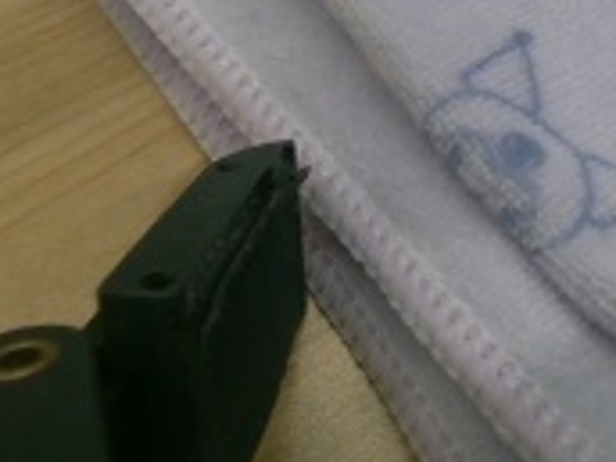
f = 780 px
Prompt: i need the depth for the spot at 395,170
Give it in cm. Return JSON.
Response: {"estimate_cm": 9}

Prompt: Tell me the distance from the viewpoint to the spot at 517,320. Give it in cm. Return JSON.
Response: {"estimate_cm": 8}

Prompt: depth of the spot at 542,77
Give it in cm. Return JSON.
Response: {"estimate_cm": 9}

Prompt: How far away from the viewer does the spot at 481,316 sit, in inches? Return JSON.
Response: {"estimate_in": 3}

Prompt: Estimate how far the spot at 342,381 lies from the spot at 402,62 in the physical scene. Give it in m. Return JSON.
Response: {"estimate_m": 0.04}

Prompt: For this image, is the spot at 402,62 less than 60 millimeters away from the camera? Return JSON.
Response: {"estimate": false}

